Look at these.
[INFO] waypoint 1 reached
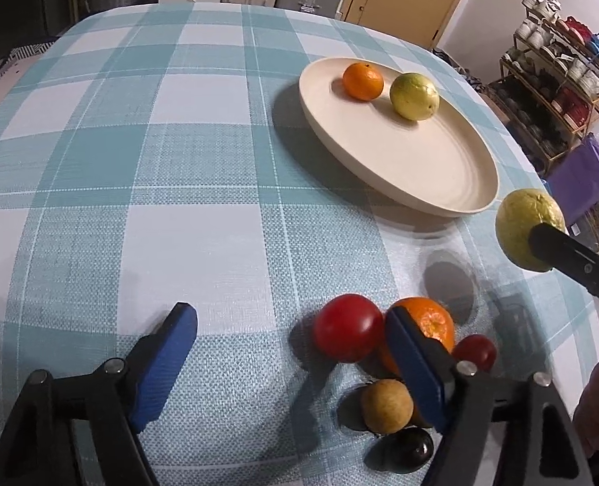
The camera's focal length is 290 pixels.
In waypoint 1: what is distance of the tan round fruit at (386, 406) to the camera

The tan round fruit at (386, 406) sits about 107 millimeters away.

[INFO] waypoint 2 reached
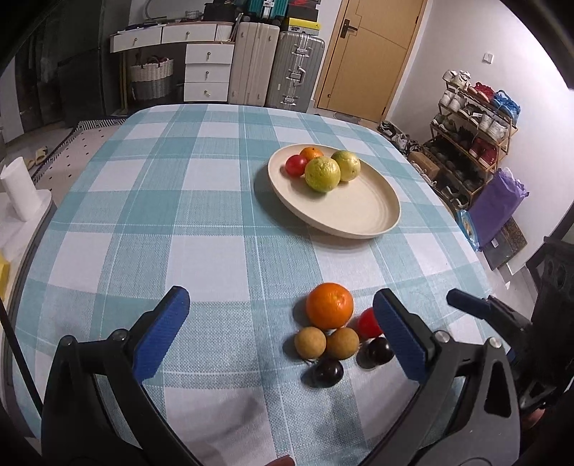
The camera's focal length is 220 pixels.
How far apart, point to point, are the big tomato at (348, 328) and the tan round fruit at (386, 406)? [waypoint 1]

The distance is about 41 millimeters.

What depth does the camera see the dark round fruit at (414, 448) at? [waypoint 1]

I'd say 100 millimeters.

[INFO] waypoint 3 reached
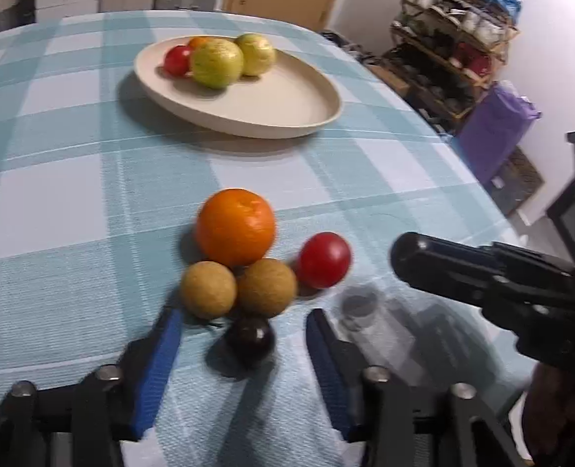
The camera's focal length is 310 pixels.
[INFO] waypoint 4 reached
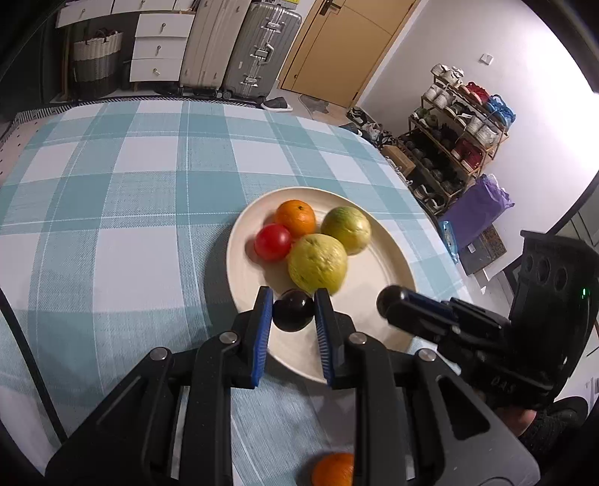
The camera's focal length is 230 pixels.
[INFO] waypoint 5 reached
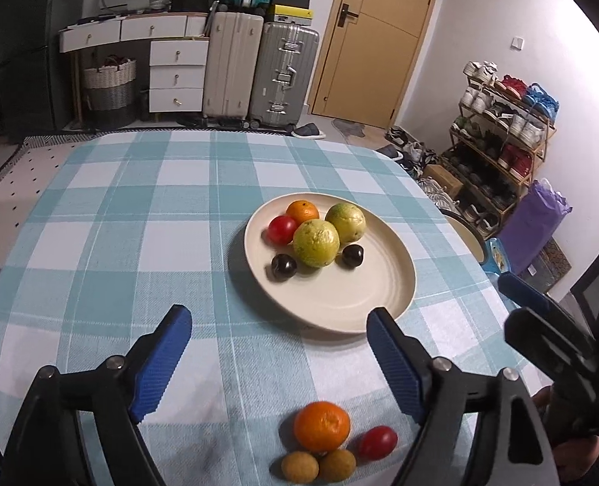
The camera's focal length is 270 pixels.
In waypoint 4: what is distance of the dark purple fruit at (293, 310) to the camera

118 millimeters.

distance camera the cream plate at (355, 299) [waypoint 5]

Its depth is about 271 millimeters.

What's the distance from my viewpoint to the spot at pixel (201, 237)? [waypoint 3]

The spot at pixel (201, 237) sits about 143 millimeters away.

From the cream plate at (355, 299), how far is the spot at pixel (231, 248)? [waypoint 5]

Best guess: 144 millimeters.

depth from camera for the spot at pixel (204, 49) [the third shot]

I'd estimate 220 millimeters.

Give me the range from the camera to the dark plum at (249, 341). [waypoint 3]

The dark plum at (249, 341) sits about 119 millimeters away.

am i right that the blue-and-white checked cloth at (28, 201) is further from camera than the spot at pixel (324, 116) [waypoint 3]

No

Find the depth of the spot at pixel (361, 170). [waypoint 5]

501 millimeters or so.

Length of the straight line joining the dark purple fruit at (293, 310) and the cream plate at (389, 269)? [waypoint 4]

Best guess: 172 millimeters.

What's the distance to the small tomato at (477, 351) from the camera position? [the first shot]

The camera is 128 millimeters from the small tomato at (477, 351).

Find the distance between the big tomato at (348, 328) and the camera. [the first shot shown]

Around 113 millimeters.

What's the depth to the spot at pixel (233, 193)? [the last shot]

Maybe 351 millimeters.

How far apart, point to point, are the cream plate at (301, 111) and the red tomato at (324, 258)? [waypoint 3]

Best guess: 183 millimeters.

